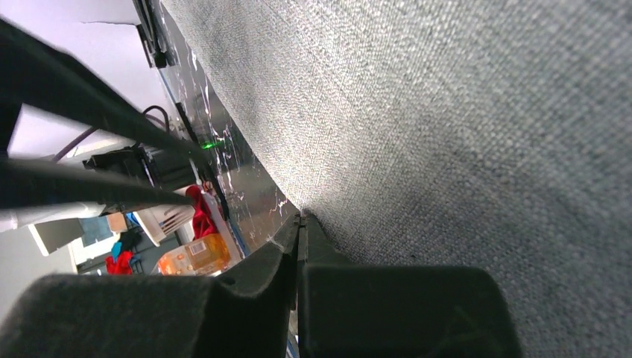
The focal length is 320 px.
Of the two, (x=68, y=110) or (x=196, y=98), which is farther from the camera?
(x=196, y=98)

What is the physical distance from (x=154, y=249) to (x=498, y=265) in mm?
2533

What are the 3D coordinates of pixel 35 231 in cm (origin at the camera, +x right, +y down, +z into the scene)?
(-73.6, 12.9, 83.6)

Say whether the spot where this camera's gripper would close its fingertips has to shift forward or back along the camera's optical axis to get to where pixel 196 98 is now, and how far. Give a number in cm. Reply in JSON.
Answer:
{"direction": "forward", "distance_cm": 17.7}

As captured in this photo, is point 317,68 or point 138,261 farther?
point 138,261

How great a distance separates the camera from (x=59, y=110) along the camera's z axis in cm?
9.7

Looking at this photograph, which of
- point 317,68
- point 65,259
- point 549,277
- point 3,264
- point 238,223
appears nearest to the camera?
point 549,277

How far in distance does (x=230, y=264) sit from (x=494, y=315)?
77.0cm

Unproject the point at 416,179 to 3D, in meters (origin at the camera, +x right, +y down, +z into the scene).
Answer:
(0.024, -0.001, 0.076)

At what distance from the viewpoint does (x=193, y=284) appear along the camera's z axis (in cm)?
3.4

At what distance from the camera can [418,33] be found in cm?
6.1

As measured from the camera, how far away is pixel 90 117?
0.10m

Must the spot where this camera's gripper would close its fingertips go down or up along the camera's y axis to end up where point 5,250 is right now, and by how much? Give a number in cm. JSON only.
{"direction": "down", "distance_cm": 42.9}

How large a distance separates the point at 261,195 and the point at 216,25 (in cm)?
11.2

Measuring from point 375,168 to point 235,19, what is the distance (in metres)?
0.10

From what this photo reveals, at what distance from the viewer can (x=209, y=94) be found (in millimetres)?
258

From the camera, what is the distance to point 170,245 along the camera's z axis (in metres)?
2.31

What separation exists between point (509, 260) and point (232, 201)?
0.33 metres

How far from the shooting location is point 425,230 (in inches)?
3.17

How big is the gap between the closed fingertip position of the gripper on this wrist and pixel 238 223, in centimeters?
25.9

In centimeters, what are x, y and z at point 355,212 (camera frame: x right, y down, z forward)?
(1.3, 1.0, 10.9)

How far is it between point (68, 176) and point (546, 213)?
12.8 centimetres

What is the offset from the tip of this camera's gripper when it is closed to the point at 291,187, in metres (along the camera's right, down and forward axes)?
(-0.004, -0.015, 0.001)

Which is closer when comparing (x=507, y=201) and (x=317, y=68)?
(x=507, y=201)

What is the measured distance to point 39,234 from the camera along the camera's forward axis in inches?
33.09

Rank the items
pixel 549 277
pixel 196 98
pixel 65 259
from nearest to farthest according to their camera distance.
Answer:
pixel 549 277, pixel 196 98, pixel 65 259

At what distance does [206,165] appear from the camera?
1.438ft
